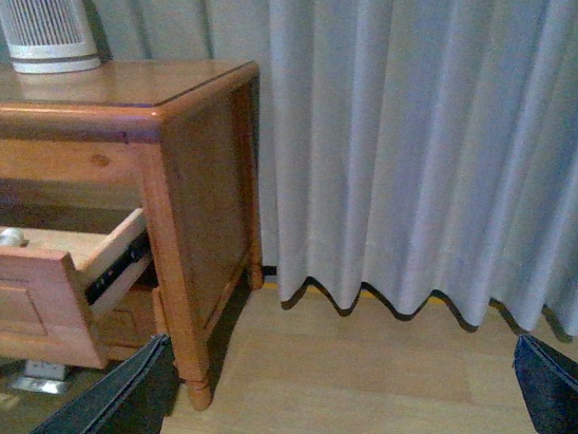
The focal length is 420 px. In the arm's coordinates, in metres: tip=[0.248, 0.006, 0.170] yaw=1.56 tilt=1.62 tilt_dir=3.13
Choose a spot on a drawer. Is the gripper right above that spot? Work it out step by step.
Drawer: pixel (40, 296)
Going straight down, the gripper lands: below the picture
Offset right in the picture ≈ -0.270 m
Offset up in the picture ≈ 0.258 m
Picture right, in the arm's axes = (cos(yaw), sin(yaw)) = (cos(1.56), sin(1.56)) = (0.011, 1.000)
Picture up, in the arm's axes = (-sin(yaw), cos(yaw)) = (-1.000, 0.011)
Move = offset right × picture right + offset up × picture up = -0.270 × (0.011, 1.000) + 0.258 × (-1.000, 0.011) = (-0.261, -0.267) m
Goal = tip + move = (0.248, 0.006) + (-0.261, -0.267) = (-0.013, -0.261) m
Length of the move = √((-0.261)² + (-0.267)²) = 0.373 m
Lined up (within 0.02 m)? 0.373 ≥ 0.02, so no
